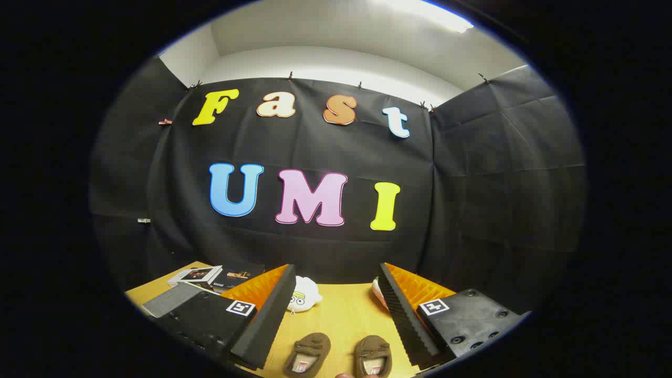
> Of the point at (287, 106) and the point at (466, 248), is the latter farther from the camera? Answer yes or no.
No.
> Depth-wise, the point at (405, 88) or the point at (310, 248): which comes first?
The point at (310, 248).
> What's the distance from my viewpoint to the point at (227, 263)?
23 inches.
> I want to know how far the point at (451, 263) is from the camera.
32 inches.
